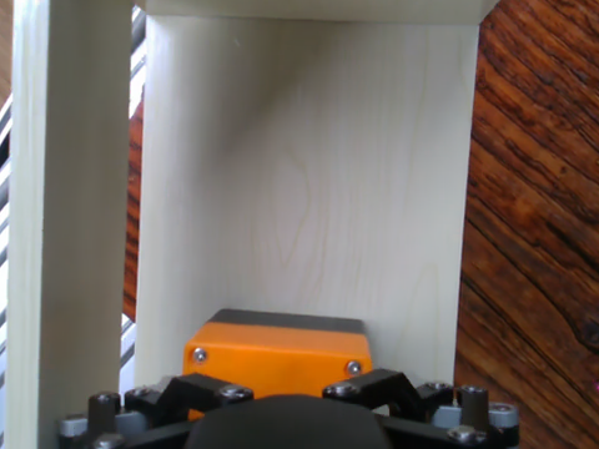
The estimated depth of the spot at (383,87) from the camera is 29 centimeters.
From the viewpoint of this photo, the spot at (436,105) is 29 centimeters away.
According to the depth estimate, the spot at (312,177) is 30 centimeters from the camera.
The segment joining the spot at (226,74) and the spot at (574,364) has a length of 45 centimeters.
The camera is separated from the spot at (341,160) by 30 centimeters.
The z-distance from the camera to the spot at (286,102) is 30 centimeters.
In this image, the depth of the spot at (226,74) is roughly 30 centimeters.
